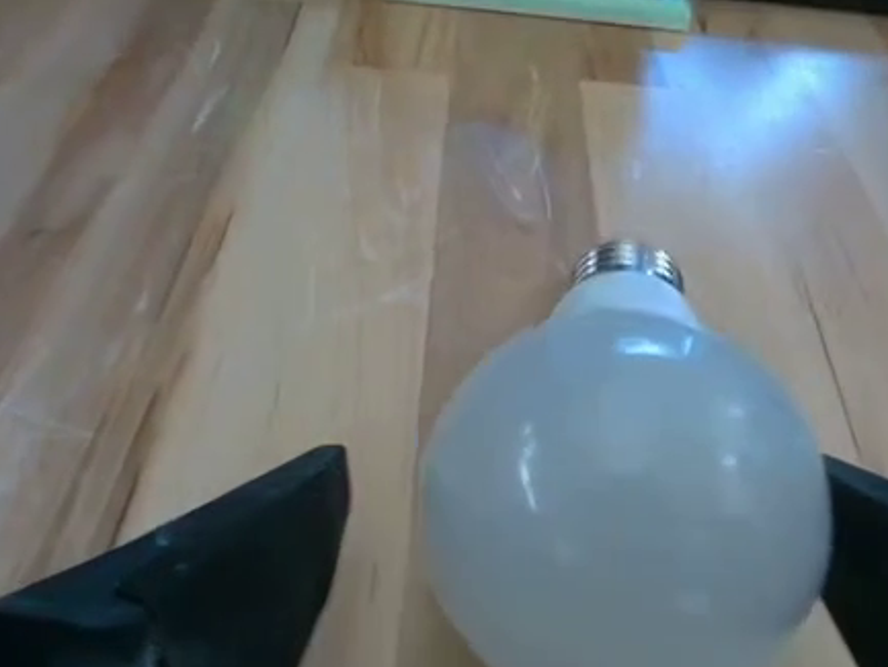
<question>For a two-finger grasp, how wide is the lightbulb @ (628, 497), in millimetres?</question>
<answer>51 millimetres</answer>
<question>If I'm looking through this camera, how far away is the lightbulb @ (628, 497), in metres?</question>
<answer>0.07 metres</answer>
